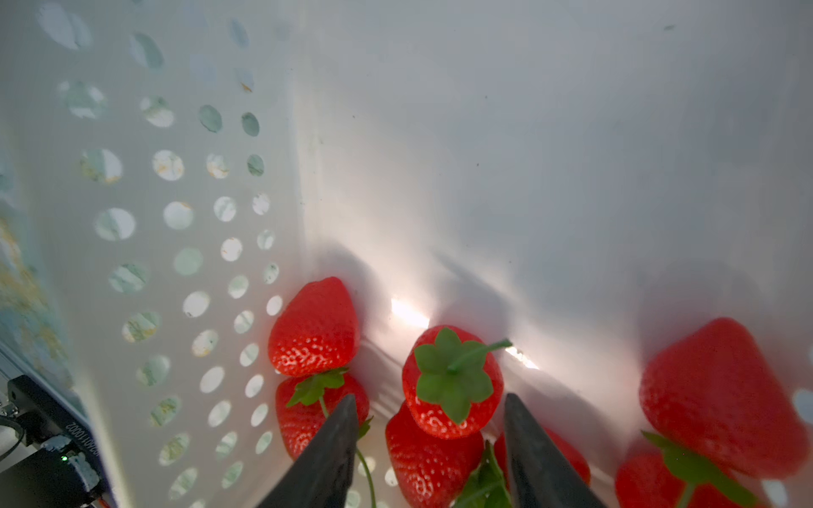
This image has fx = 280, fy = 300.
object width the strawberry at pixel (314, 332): 4.1 cm
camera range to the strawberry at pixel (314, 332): 12.9 cm
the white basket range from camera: 11.0 cm
